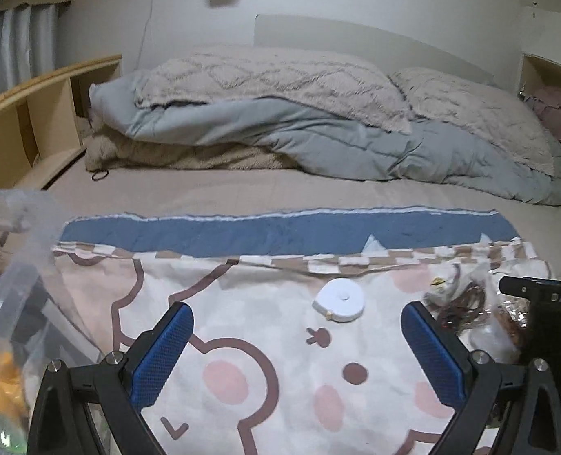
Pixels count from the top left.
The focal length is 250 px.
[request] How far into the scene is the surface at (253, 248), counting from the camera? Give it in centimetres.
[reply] 32.8 cm
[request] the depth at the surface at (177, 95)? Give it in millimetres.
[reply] 509 mm
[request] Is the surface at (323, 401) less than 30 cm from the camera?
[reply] Yes
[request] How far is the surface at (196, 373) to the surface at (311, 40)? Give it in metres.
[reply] 1.013 m
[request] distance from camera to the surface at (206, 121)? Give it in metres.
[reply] 0.500 m
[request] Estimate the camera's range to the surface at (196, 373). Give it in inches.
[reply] 7.5 in
